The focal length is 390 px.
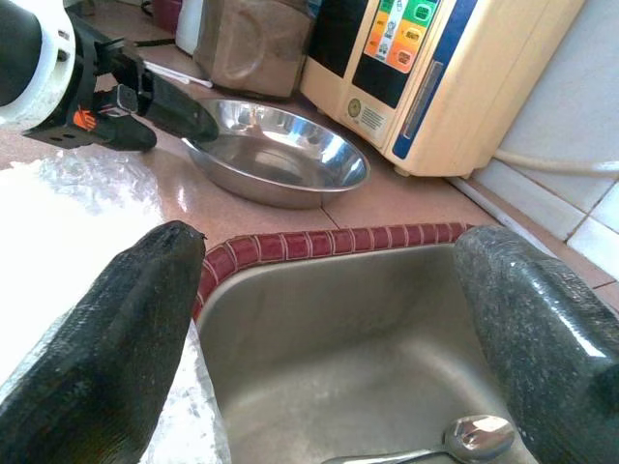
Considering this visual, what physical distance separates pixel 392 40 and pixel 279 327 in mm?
284

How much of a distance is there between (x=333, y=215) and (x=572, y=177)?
274mm

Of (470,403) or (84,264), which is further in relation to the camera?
(470,403)

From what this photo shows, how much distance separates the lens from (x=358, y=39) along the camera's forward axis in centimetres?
40.3

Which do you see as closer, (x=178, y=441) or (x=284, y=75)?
(x=178, y=441)

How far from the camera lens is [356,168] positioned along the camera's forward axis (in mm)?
332

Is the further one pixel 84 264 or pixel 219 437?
pixel 84 264

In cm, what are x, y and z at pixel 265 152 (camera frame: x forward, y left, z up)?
(36.3, 3.9, 7.1)

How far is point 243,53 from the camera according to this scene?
0.438m

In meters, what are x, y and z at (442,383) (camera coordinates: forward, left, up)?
(0.393, -0.140, -0.160)

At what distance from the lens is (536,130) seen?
0.424m

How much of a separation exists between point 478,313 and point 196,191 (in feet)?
0.761

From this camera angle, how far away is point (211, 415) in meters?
0.114

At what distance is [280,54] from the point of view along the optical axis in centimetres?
45.4

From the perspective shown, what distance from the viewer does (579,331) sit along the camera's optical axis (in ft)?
0.197

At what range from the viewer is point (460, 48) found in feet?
1.032

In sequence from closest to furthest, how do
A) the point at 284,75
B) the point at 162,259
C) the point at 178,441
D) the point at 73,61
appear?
the point at 162,259, the point at 178,441, the point at 73,61, the point at 284,75

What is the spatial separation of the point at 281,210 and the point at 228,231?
52mm

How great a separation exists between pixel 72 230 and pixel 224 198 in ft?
0.445

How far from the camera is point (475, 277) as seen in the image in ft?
0.286

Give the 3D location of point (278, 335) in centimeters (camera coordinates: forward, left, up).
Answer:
(30.6, 2.3, -8.6)

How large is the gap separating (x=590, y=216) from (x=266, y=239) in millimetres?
339

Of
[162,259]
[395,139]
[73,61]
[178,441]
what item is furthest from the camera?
[395,139]
